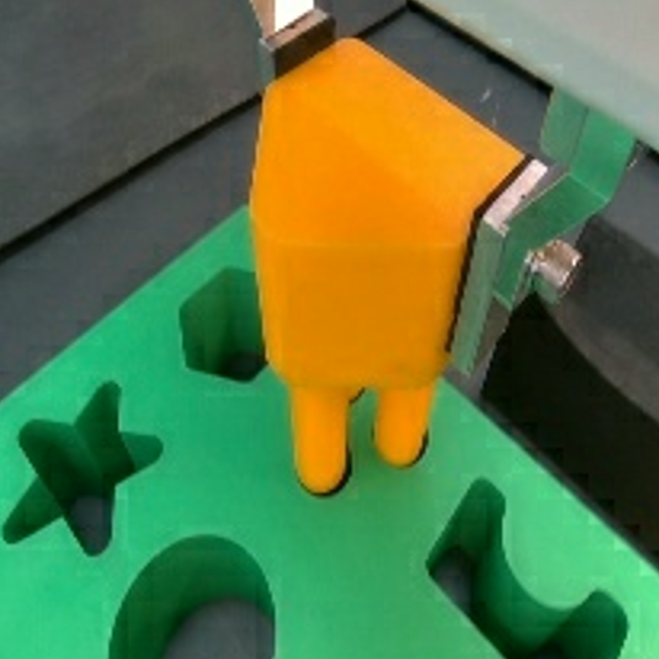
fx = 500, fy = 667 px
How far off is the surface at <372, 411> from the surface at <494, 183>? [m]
0.106 m
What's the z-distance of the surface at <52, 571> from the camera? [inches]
6.8 in
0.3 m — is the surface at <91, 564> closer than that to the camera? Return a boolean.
true
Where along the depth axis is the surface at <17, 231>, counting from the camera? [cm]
32.0 cm
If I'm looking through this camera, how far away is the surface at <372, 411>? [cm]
20.7 cm
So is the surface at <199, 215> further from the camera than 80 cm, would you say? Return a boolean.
false
